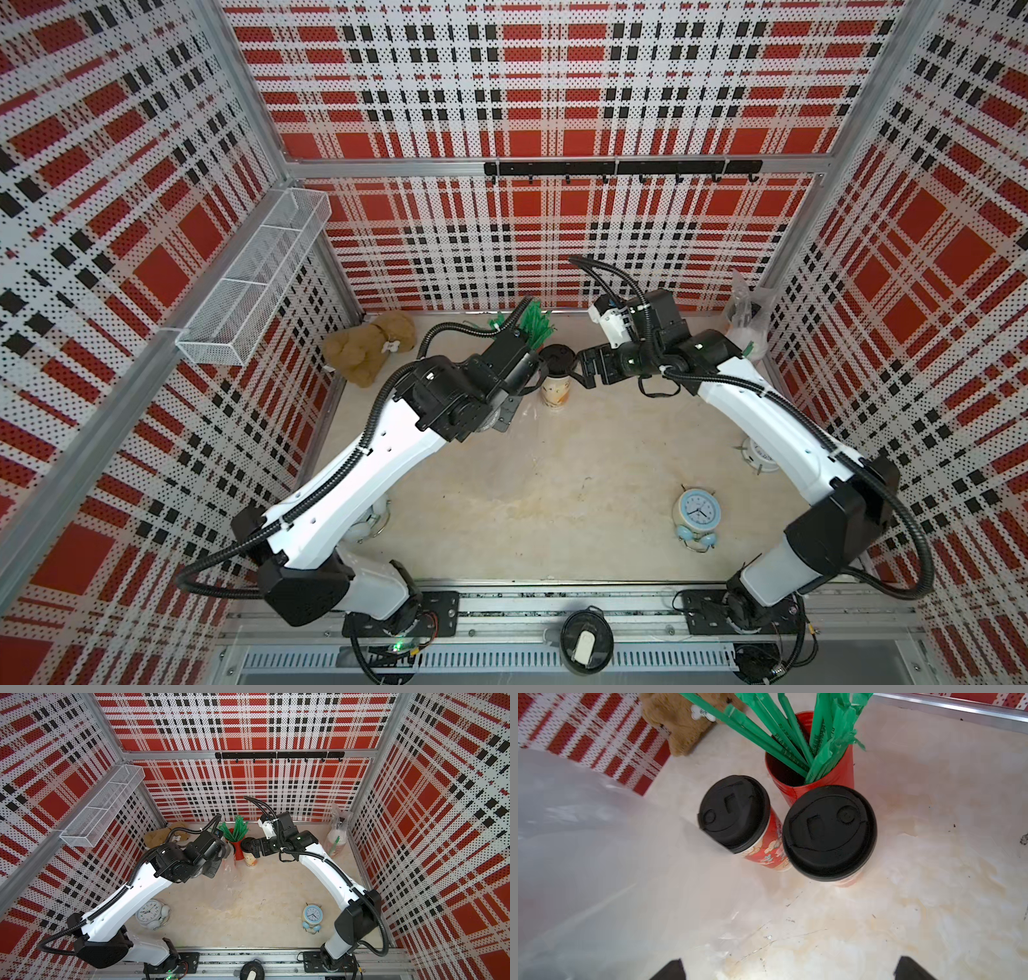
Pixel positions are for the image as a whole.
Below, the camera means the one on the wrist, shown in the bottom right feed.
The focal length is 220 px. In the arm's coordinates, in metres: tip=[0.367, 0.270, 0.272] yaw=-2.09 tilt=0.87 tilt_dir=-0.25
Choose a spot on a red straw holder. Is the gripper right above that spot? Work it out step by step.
Red straw holder: pixel (840, 775)
Going straight down, the gripper lands at: (838, 951)
Gap right in the picture ≈ 0.028 m
Gap up in the picture ≈ 0.184 m
Picture right, in the arm's axes = (cos(yaw), sin(yaw)) = (cos(-2.09), sin(-2.09)) = (-0.496, -0.868)
Picture up, in the arm's axes = (-sin(yaw), cos(yaw)) = (0.868, -0.496)
Move = gap right × picture right + gap up × picture up = 0.028 × (-0.496, -0.868) + 0.184 × (0.868, -0.496) = (0.146, -0.116) m
Goal = tip + move = (0.367, 0.270) + (0.146, -0.116) = (0.513, 0.154) m
Length of the move = √(0.146² + (-0.116)²) = 0.186 m
Lined up (within 0.02 m)? 0.186 ≥ 0.02, so no
